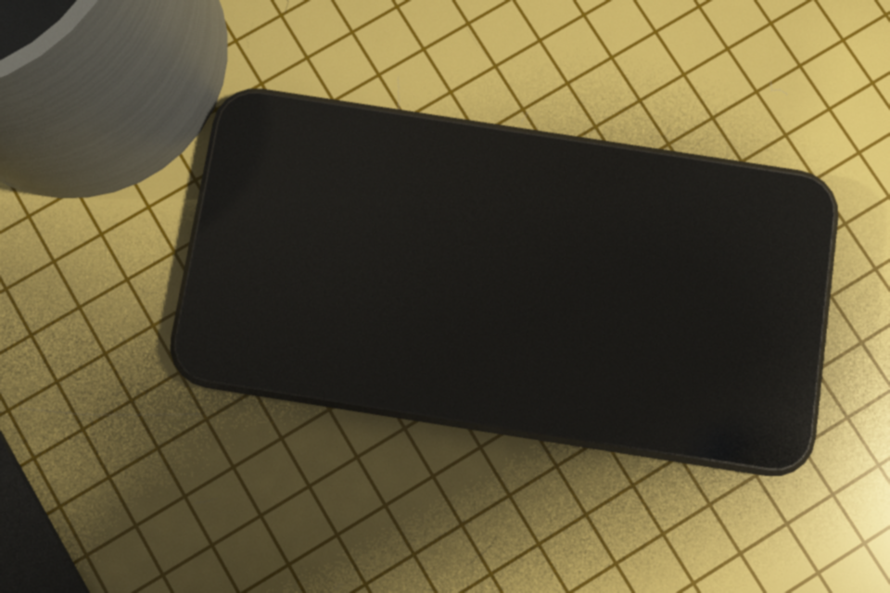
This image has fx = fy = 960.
The true length of the phone, not its pixel size, is 15.7 cm.
The range from the camera to the phone is 23.5 cm.
The phone is roughly 7.6 cm across.
